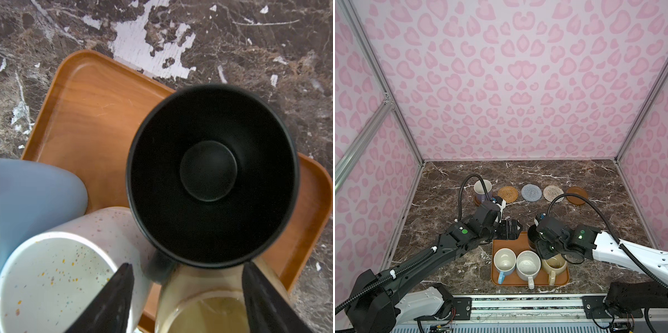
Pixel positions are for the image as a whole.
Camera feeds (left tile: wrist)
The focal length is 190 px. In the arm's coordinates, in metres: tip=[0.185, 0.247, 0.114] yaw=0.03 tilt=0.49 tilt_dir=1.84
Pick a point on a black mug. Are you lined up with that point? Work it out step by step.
Black mug: at (209, 172)
Spot straight below the gripper: (184, 271)
Gap right in the image ≈ 0.013 m
Gap up in the image ≈ 0.045 m
Image right, in the arm's axes = (cos(yaw), sin(yaw)) = (cos(0.03), sin(0.03)) = (1.000, 0.030)
Image up, in the arm's axes = (-sin(yaw), cos(yaw)) = (-0.030, 1.000)
Move = gap right × image right + gap up × image up = 0.013 × (1.000, 0.030) + 0.045 × (-0.030, 1.000) = (0.012, 0.045) m
Target = tip + move = (0.185, 0.247) + (0.012, 0.045) = (0.197, 0.292) m
Distance to move = √(0.012² + 0.045²) = 0.047 m
Lined up (within 0.02 m)? 0.047 ≥ 0.02, so no
